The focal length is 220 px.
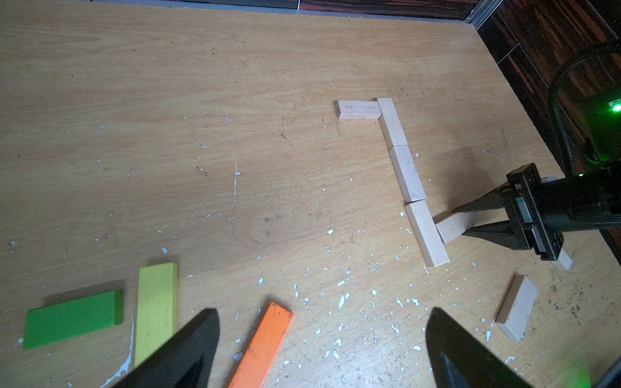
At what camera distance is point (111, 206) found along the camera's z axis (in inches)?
9.25

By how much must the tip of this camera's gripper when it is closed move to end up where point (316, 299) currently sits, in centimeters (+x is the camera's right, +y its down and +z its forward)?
(-0.2, 6.6, 16.4)

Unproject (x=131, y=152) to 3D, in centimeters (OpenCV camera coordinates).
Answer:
(-22.2, -4.8, 25.8)

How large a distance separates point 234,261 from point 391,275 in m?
0.203

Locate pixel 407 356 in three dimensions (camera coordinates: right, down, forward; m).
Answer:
(0.109, 0.184, 0.266)

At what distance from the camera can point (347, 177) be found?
326mm

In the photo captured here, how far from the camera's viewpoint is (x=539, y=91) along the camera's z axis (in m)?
0.528

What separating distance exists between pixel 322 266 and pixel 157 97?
0.301 metres

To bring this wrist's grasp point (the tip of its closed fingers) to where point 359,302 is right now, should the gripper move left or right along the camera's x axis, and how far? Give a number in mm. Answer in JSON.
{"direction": "right", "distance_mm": 52}

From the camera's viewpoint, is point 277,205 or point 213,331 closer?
point 213,331

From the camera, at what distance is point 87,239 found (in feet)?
0.722

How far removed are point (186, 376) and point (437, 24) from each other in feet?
2.430

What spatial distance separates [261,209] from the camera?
277 millimetres

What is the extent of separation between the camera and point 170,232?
0.242m

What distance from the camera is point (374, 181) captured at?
0.337 m

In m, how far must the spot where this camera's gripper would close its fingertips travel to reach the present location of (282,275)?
0.173

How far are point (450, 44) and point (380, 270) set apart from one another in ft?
1.810

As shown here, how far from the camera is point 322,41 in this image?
410 millimetres

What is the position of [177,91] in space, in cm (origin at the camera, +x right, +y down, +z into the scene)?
(-19.3, -13.5, 29.9)

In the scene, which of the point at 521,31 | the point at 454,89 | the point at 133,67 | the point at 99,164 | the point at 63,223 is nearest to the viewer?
the point at 63,223

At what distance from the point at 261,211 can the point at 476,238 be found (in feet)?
1.119

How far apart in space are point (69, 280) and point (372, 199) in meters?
0.348

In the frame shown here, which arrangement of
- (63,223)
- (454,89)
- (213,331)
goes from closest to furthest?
(213,331) → (63,223) → (454,89)

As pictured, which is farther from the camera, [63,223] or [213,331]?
[63,223]

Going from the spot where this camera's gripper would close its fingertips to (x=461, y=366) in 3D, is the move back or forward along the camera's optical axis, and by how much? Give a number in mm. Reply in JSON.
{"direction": "back", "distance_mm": 24}

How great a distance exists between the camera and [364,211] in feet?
1.036

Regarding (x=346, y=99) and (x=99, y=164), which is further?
(x=346, y=99)
